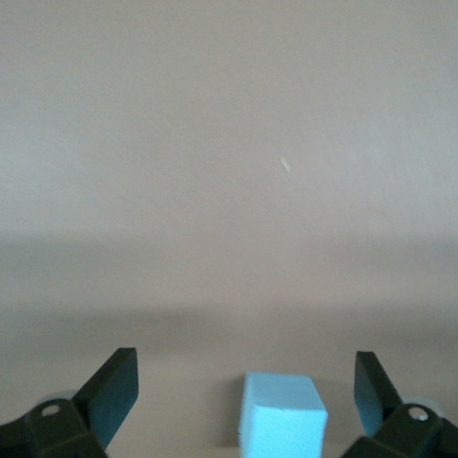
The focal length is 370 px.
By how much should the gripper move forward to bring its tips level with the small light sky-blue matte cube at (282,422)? Approximately 9.2 cm.
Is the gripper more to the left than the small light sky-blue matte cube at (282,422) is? Yes.
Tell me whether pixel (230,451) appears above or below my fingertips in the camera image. Below.
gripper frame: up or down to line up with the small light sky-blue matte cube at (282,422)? Down.
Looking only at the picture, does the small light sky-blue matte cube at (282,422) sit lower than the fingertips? Yes.
